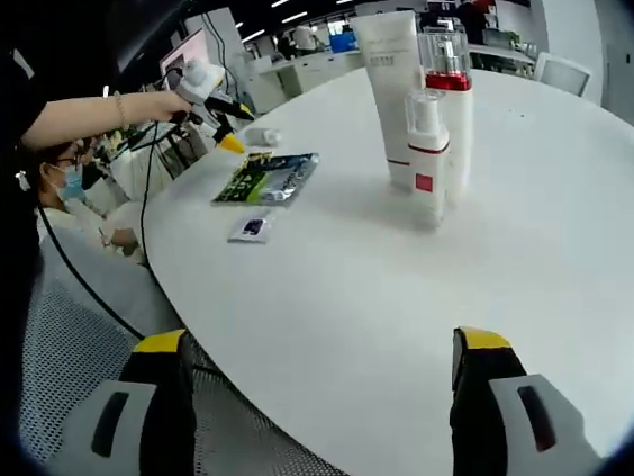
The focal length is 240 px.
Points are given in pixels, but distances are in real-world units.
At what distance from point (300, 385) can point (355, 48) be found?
2.908 meters

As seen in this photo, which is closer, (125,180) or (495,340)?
(495,340)

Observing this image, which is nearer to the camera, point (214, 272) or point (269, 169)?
point (214, 272)

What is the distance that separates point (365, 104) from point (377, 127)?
0.169 meters

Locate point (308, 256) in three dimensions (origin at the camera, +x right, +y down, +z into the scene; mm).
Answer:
(-8, 17, 229)

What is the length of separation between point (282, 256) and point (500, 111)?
0.510 meters

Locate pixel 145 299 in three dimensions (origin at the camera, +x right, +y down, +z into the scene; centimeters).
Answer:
(-22.6, 8.4, 24.7)

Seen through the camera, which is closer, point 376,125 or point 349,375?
point 349,375

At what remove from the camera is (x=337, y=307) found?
0.600 feet

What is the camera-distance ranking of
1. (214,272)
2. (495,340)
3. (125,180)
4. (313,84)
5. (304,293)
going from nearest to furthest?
(495,340), (304,293), (214,272), (125,180), (313,84)

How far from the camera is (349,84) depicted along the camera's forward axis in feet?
2.283

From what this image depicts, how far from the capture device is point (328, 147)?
0.376 metres

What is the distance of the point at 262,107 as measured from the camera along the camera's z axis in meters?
3.319

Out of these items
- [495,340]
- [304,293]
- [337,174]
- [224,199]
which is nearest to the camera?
[495,340]

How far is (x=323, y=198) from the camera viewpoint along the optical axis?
28.3 centimetres

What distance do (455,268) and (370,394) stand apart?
119 mm

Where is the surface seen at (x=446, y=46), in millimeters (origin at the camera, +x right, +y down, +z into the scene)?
(99, -145, 116)

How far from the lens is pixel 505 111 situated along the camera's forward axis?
1.079 feet

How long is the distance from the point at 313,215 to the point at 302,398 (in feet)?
0.618

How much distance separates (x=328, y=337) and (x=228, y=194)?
0.933 feet

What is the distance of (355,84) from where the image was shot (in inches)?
26.67

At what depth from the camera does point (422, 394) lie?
11.8 centimetres

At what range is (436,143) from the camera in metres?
0.144
